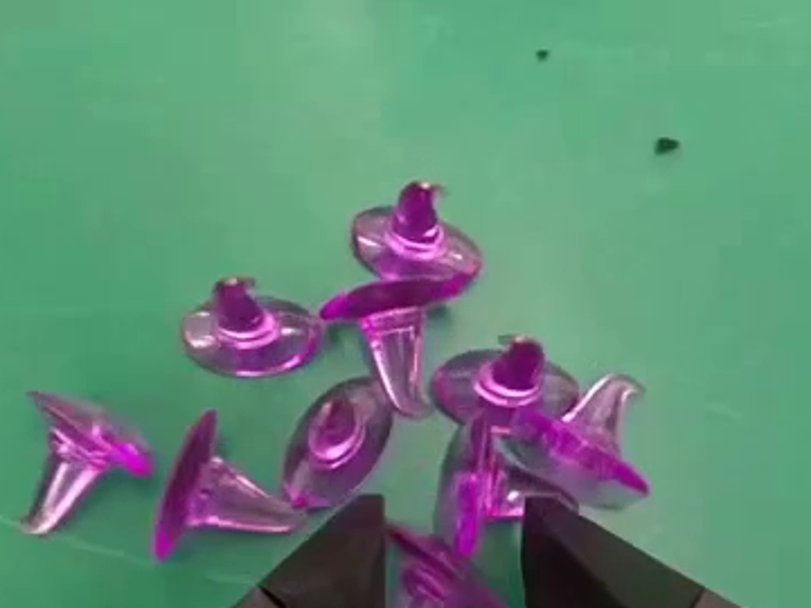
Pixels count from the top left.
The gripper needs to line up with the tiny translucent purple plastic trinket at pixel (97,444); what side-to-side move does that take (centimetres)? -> Left by 5.8 centimetres
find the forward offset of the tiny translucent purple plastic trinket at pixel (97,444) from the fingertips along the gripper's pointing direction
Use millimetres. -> 14 millimetres
